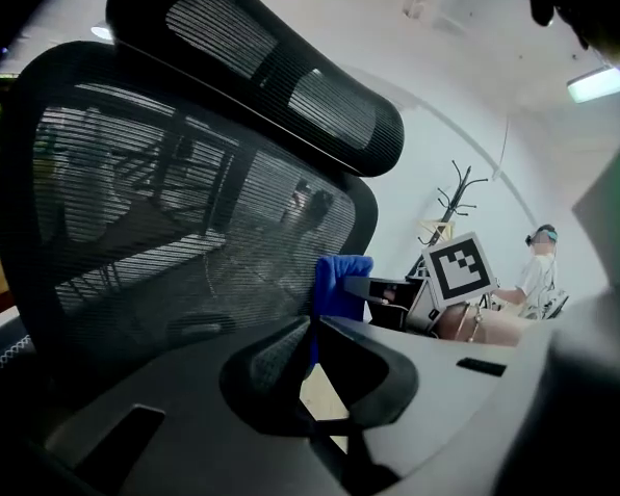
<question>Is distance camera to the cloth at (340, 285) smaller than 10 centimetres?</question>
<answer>no</answer>
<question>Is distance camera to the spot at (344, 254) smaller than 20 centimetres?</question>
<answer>no</answer>
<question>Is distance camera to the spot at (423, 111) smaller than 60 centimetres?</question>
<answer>no</answer>
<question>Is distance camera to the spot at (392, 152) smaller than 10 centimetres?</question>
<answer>no</answer>
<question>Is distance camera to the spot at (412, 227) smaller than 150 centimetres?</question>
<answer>yes</answer>
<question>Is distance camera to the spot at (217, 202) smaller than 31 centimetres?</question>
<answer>yes</answer>
